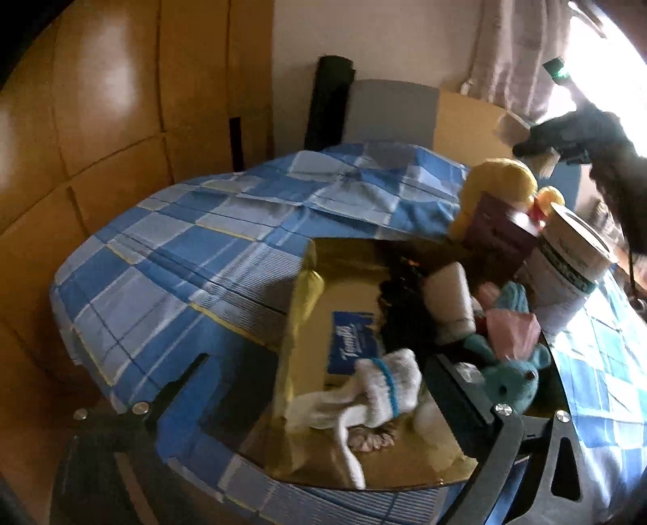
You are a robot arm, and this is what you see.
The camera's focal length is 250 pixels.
From the pink cloth at pixel 514,327, how far is point 373,467 (cm)? Roughly is fine.
18 centimetres.

What is the distance between the camera and the dark red box at pixel 497,230 (cm)? Roughly is fine.
28 centimetres.

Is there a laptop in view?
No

Of the two, point 303,492 and the spot at pixel 182,250, which is closest to the camera?
Point 303,492.

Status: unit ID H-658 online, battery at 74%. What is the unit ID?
H-658

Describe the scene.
A gold box holding plush toys and other small items sits on a surface covered with a blue checked cloth. A yellow plush, a dark red box and a white tub are beside it, with wood panelling on the left and a bright window at the upper right. Black gripper fingers reach in from the bottom, and another dark gripper or arm is at the right.

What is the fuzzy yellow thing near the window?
A plush toy

